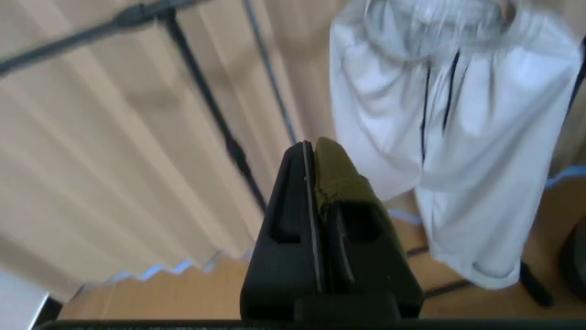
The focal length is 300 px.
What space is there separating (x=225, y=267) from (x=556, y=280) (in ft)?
4.136

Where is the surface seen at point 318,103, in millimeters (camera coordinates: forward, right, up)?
(889, 91, 179)

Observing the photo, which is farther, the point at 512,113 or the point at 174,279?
the point at 174,279

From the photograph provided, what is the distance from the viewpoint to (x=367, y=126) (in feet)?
2.389

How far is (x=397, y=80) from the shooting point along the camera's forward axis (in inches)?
23.20

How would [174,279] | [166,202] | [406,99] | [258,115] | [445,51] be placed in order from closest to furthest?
1. [445,51]
2. [406,99]
3. [258,115]
4. [166,202]
5. [174,279]

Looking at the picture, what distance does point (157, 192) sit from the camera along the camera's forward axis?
1.075 m

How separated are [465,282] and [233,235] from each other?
2.927 ft

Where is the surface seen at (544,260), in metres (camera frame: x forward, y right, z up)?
(1.034, 0.910, -0.348)

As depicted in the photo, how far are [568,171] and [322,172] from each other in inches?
60.35

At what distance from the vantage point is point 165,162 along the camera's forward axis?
943 millimetres

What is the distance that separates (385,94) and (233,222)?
821 millimetres

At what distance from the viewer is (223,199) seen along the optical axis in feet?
3.722

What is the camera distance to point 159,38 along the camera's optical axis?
680 mm

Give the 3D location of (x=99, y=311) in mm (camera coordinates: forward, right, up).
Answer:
(1443, -919, -727)

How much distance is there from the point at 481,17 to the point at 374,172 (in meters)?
0.438

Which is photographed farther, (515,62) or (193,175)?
(193,175)

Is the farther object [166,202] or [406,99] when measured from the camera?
[166,202]

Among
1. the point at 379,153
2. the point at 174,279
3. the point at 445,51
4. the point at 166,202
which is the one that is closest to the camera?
the point at 445,51

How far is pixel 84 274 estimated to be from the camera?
58.37 inches

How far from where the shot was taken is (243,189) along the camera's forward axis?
40.86 inches

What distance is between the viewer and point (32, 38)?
2.283ft

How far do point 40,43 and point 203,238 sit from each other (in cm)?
90.3
